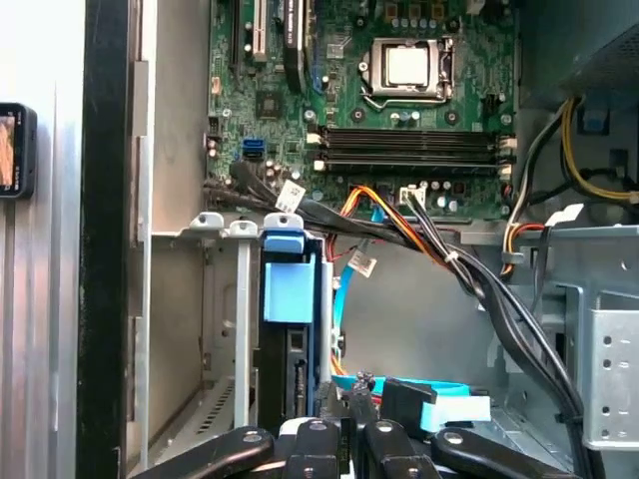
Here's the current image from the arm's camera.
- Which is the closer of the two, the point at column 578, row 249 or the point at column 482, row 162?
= point at column 578, row 249
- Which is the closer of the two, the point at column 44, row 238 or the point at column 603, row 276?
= point at column 603, row 276
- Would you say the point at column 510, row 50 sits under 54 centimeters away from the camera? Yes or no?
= yes
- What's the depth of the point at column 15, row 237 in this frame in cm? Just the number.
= 33
